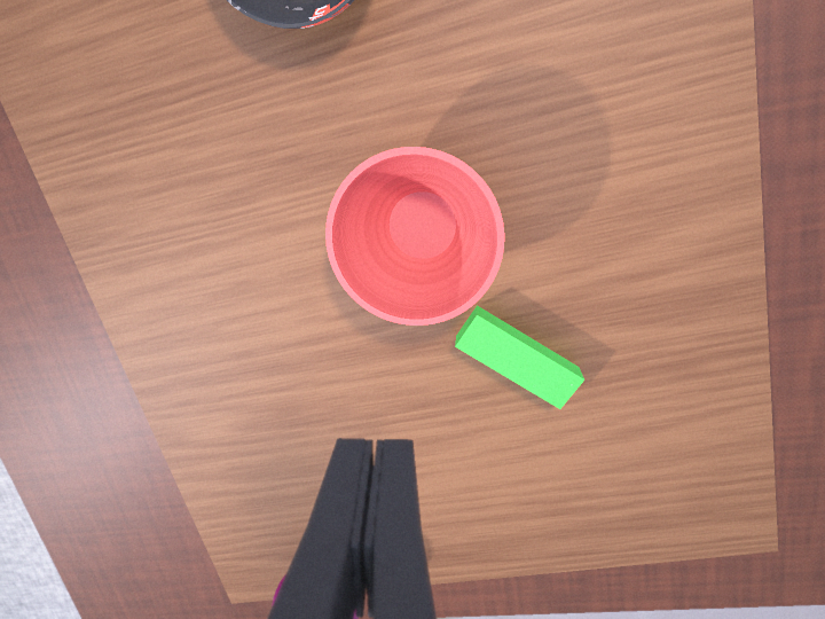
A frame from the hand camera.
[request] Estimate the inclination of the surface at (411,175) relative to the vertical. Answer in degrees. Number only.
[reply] 32
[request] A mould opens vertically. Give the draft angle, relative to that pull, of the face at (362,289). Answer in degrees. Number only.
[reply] 14
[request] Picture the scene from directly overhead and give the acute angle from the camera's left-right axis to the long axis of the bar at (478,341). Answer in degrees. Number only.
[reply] 30
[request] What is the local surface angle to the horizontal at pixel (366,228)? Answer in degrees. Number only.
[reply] 58
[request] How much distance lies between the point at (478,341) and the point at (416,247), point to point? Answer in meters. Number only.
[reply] 0.06
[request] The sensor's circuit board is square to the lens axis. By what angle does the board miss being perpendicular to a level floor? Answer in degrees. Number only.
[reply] 70
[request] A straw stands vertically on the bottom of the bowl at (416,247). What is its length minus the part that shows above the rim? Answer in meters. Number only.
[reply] 0.04
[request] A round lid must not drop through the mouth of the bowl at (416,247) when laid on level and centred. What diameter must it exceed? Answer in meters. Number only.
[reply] 0.07
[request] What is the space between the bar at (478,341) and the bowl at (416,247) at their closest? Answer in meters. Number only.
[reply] 0.02
